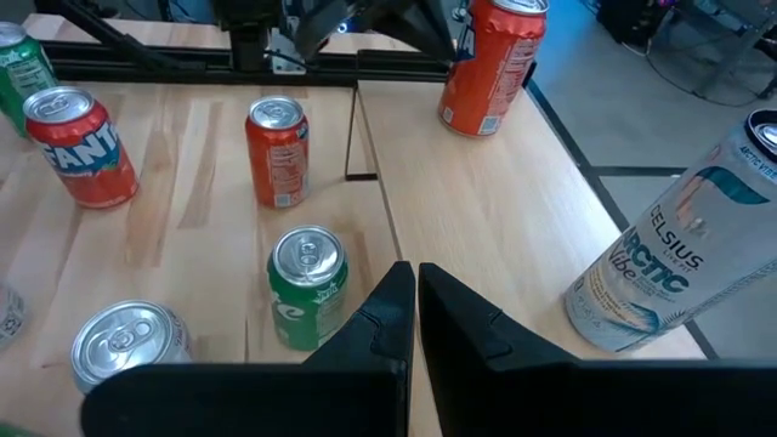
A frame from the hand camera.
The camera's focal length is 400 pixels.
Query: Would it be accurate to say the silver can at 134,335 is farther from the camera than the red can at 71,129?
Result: no
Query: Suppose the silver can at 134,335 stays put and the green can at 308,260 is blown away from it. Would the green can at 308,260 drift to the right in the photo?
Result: yes
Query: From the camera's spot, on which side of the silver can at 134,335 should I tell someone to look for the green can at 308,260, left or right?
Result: right
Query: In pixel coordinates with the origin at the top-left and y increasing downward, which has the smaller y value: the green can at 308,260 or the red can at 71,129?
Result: the red can
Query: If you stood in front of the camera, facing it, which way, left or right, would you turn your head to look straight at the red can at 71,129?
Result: right
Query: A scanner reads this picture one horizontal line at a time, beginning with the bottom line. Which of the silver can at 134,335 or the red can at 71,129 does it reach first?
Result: the silver can
